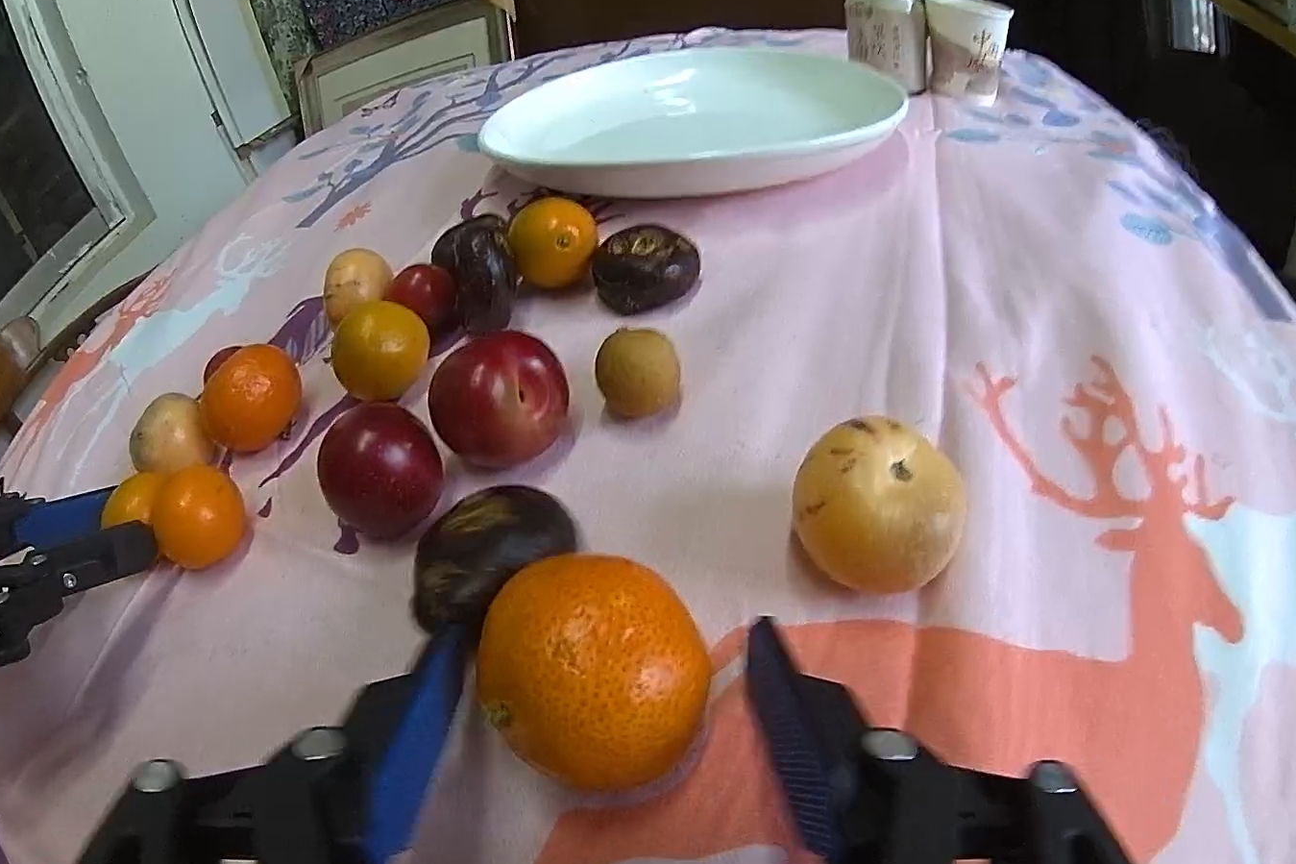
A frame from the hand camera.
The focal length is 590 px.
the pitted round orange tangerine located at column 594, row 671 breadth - 43 millimeters.
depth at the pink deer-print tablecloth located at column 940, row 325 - 180 millimeters.
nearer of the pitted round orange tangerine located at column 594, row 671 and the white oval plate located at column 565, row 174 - The pitted round orange tangerine.
